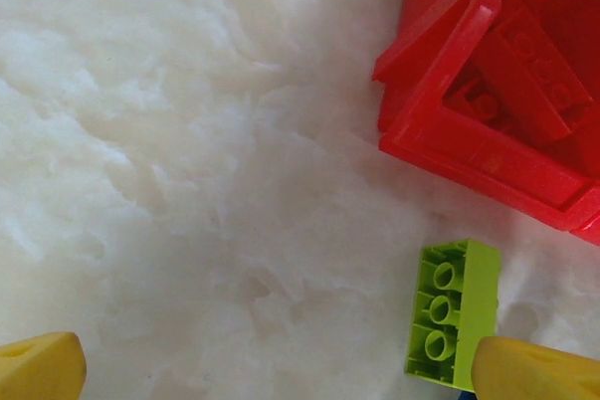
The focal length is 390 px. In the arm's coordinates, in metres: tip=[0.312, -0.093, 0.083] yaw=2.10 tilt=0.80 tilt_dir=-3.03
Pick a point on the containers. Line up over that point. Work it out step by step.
Containers: pixel (481, 154)
Where the gripper would land: (210, 338)
Gap right in the picture ≈ 0.108 m
Gap up in the picture ≈ 0.079 m
Picture right, in the arm's axes = (cos(yaw), sin(yaw)) = (cos(2.10), sin(2.10)) = (-0.505, 0.863)
Picture up, in the arm's axes = (-sin(yaw), cos(yaw)) = (-0.863, -0.505)
Move = gap right · picture right + gap up · picture up = 0.108 · (-0.505, 0.863) + 0.079 · (-0.863, -0.505) = (-0.123, 0.053) m
Target = tip + move = (0.312, -0.093) + (-0.123, 0.053) = (0.189, -0.040) m
Length of the move = √((-0.123)² + 0.053²) = 0.134 m
Lined up before the move (within 0.02 m)? 0.134 ≥ 0.02, so no
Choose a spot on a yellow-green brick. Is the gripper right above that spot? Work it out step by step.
Yellow-green brick: pixel (451, 310)
Where the gripper would land: (210, 338)
Gap right in the picture ≈ 0.101 m
Gap up in the picture ≈ 0.012 m
Picture right, in the arm's axes = (cos(yaw), sin(yaw)) = (cos(2.10), sin(2.10)) = (-0.505, 0.863)
Picture up, in the arm's axes = (-sin(yaw), cos(yaw)) = (-0.863, -0.505)
Move = gap right · picture right + gap up · picture up = 0.101 · (-0.505, 0.863) + 0.012 · (-0.863, -0.505) = (-0.061, 0.081) m
Target = tip + move = (0.312, -0.093) + (-0.061, 0.081) = (0.251, -0.012) m
Length of the move = √((-0.061)² + 0.081²) = 0.101 m
Lined up (within 0.02 m)? 0.101 ≥ 0.02, so no
